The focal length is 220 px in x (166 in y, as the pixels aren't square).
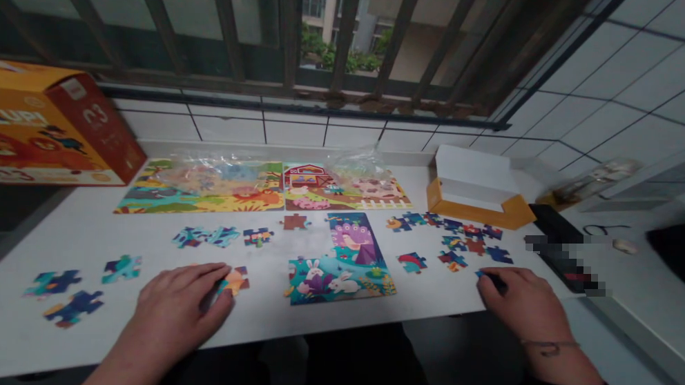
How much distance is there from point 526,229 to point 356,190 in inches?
17.07

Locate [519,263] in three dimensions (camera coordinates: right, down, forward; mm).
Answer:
(365, 196, 451)

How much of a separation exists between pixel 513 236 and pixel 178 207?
28.81 inches

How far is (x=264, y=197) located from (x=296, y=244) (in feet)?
0.55

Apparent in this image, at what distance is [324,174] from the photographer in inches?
23.70

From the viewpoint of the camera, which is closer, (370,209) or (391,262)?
(391,262)

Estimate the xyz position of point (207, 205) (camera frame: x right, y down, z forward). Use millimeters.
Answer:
(-275, 34, 438)

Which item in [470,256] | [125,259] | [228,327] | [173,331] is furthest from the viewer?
[470,256]

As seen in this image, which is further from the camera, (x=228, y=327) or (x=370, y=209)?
(x=370, y=209)

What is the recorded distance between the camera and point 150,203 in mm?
417

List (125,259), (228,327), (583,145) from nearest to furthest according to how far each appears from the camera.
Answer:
(228,327) → (125,259) → (583,145)

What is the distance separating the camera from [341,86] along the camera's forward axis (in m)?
0.53

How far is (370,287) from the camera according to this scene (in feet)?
1.14

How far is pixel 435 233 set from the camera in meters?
0.48

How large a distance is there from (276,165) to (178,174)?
0.22 m

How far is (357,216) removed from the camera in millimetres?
486

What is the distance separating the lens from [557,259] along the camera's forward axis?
46.6 centimetres

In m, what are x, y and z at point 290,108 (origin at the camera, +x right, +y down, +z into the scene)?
(-0.116, -0.246, 0.521)

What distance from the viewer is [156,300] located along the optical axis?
232 millimetres

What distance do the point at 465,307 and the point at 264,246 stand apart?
0.37m

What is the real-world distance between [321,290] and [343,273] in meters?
0.05

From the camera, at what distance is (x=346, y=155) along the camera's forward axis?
60.9 centimetres

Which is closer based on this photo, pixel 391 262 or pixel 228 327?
pixel 228 327
